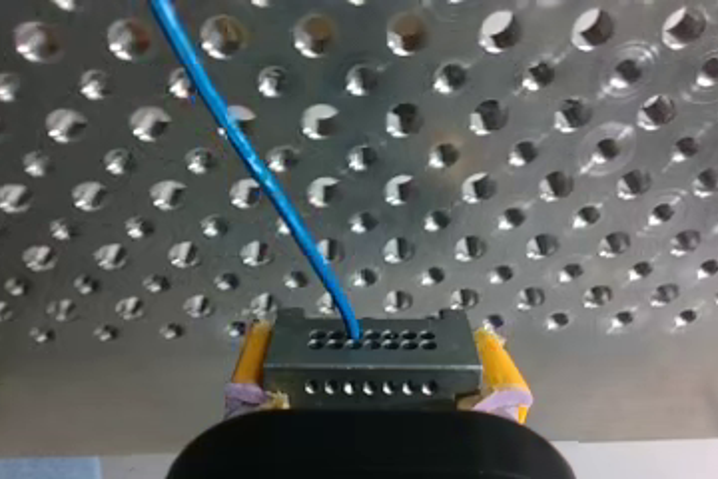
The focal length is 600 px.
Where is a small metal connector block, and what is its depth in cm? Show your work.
Pixel: (411, 364)
Edge pixels: (266, 358), (479, 361)
Apparent size = √((479 − 266)² + (361 − 358)²) = 213 px
Actual size ≈ 4.0 cm
Distance = focal length × actual size ÷ apparent size = 600 × 4.0 ÷ 213 = 11.3 cm
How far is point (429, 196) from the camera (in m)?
0.16
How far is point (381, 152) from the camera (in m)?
0.15
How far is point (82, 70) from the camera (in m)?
0.14
